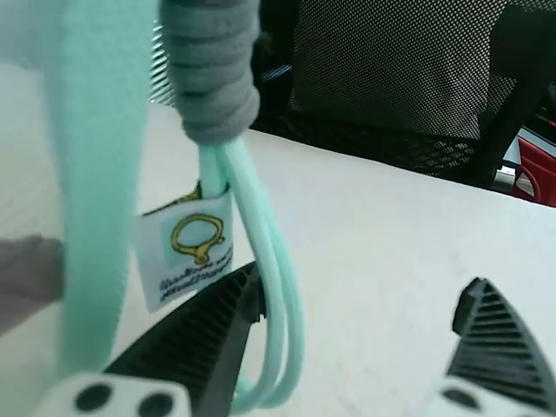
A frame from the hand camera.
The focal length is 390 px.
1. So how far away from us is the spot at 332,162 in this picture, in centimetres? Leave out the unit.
42.7
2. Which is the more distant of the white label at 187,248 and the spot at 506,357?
white label at 187,248
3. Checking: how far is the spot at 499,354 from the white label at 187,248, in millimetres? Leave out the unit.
98
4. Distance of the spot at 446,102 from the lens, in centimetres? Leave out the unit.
57.3
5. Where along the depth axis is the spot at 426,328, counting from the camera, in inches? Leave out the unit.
11.4
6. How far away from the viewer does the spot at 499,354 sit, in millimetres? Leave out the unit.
88
